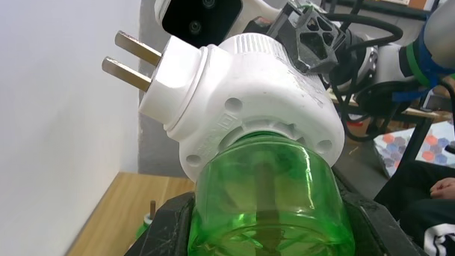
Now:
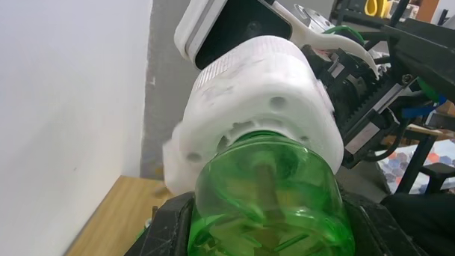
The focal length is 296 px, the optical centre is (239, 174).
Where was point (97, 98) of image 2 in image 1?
[91, 97]
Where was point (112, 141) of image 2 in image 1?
[108, 138]
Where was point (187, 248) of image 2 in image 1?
on the gripper
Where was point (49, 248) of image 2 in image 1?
[52, 245]
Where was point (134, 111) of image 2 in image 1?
[129, 107]
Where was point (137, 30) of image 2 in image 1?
[127, 26]
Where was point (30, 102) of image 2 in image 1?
[24, 106]
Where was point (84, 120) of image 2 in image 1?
[79, 120]
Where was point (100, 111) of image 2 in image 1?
[95, 109]
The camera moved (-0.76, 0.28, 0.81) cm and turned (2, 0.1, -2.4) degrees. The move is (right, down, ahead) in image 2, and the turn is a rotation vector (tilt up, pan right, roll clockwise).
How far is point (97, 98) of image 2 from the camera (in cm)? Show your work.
In image 1: (91, 97)
Lens distortion: small
With the camera's turn undone = (91, 97) rotated by (-2, -0.1, 2.4) degrees = (95, 102)
Shift in y = 102 - 98 = 4 px, too small to triangulate
Depth by eye ~ 41.3 cm
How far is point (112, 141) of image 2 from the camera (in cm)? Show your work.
In image 1: (108, 138)
Lens distortion: small
With the camera's turn undone = (108, 138) rotated by (-2, -0.1, 2.4) degrees = (109, 143)
Shift in x = 109 - 112 = -3 px, too small to triangulate
Depth by eye ~ 50.4 cm
